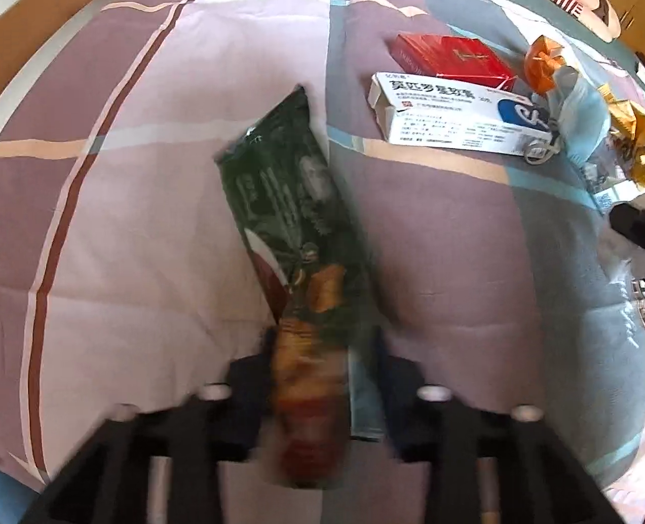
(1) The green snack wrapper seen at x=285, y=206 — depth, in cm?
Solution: Approximately 11.3 cm.
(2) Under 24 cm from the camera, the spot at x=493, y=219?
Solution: yep
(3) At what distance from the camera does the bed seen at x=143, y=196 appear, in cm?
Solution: That's 13.7 cm.
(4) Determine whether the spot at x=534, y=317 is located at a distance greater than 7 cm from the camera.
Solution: yep
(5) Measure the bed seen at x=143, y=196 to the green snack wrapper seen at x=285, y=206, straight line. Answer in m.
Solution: approx 0.082 m
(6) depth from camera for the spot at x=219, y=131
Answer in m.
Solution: The camera is 0.154 m from the spot at x=219, y=131.
